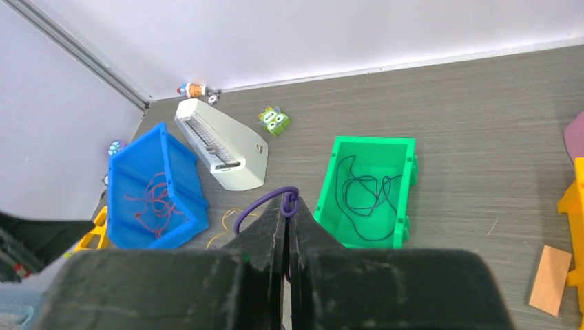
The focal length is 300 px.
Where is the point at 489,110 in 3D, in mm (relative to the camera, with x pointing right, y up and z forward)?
(319, 91, 479)

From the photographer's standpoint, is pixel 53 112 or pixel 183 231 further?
pixel 53 112

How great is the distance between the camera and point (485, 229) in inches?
15.77

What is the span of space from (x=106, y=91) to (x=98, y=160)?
0.20 metres

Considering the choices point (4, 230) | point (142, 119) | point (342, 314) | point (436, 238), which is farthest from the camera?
point (142, 119)

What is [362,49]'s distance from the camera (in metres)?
0.61

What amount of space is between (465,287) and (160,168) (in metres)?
0.75

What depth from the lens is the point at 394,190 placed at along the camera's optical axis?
0.47m

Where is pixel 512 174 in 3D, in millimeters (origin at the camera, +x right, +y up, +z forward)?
(312, -13, 420)

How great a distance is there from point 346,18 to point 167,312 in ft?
1.99

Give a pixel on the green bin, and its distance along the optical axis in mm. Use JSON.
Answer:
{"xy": [376, 141], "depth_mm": 442}

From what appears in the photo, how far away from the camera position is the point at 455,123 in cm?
49.2

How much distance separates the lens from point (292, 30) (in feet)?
1.98

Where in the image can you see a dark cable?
(365, 192)

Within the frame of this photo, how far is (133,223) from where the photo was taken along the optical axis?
0.59m

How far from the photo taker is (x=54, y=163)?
737 millimetres

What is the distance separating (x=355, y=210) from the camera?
0.48 m

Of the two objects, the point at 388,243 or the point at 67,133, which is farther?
the point at 67,133

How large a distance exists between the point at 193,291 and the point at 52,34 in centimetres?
96.1
